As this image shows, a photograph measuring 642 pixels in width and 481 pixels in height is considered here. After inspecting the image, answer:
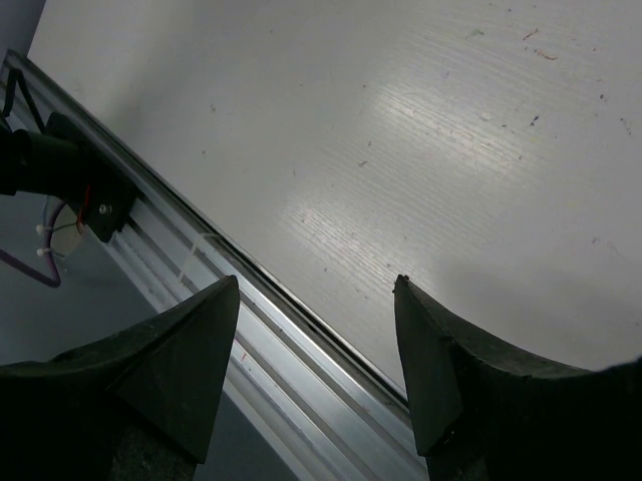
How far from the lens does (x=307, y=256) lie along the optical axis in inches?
11.62

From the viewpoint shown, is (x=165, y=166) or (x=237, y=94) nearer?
(x=237, y=94)

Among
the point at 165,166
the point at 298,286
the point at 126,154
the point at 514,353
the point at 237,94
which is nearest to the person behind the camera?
the point at 514,353

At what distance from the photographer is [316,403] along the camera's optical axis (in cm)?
28.1

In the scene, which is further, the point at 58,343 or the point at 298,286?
the point at 58,343

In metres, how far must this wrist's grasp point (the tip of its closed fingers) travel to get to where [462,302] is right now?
0.125

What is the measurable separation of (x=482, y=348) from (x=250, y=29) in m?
0.342

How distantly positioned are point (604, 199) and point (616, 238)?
0.021 meters

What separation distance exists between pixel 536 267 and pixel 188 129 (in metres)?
0.313

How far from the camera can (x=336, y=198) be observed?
0.285m

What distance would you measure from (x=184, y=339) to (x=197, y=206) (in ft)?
0.924

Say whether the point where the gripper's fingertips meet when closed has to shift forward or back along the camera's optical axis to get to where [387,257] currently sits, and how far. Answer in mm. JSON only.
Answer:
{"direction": "forward", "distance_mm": 114}

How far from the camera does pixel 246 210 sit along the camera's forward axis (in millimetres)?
328

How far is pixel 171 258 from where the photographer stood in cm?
36.6

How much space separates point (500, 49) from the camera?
0.773 feet

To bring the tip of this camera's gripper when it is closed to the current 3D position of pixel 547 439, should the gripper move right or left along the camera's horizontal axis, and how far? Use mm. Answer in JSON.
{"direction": "right", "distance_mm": 33}

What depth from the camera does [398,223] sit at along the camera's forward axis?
261mm

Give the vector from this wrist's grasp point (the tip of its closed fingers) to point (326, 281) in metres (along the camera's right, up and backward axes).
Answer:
(0.003, -0.012, -0.137)

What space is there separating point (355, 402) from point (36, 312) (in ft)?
1.449

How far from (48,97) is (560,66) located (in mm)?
570

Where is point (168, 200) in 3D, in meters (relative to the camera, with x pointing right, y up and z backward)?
(-0.153, 0.036, -0.374)

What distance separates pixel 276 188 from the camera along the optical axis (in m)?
0.314

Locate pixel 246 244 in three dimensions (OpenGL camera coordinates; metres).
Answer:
(-0.068, -0.005, -0.326)

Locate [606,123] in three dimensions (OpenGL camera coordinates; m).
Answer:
(0.146, 0.061, -0.207)

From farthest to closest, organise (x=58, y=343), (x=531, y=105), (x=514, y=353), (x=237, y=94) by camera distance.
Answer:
1. (x=58, y=343)
2. (x=237, y=94)
3. (x=531, y=105)
4. (x=514, y=353)

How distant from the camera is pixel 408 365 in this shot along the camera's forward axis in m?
0.120

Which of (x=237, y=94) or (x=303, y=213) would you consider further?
(x=237, y=94)
